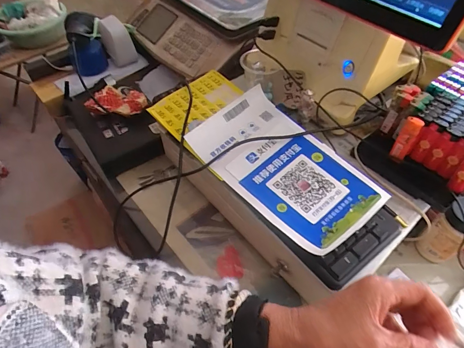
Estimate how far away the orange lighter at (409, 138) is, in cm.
43.9
